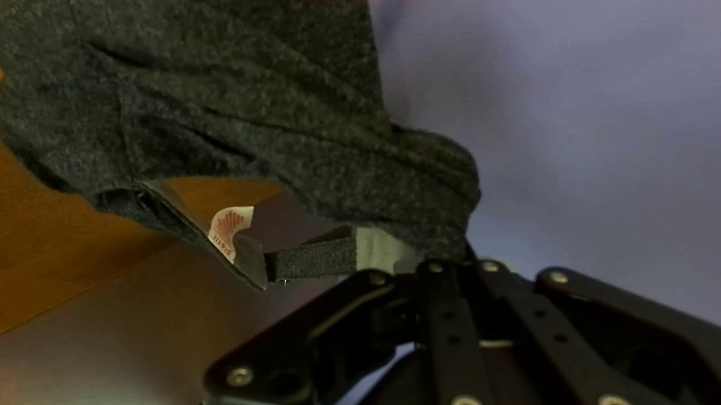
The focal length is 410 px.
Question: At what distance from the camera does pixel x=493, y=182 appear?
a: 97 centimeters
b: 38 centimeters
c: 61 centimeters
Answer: b

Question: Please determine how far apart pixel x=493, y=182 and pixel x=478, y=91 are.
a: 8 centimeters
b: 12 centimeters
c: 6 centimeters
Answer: a

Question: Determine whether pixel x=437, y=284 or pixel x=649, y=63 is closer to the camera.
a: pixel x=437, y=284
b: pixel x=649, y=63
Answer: a

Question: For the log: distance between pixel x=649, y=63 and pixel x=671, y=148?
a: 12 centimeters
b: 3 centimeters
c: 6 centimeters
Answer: c

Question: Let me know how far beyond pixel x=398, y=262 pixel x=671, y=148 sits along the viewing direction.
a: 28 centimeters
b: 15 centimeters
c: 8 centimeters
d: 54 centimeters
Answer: b

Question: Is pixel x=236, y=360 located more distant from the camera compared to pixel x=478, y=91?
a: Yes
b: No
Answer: b

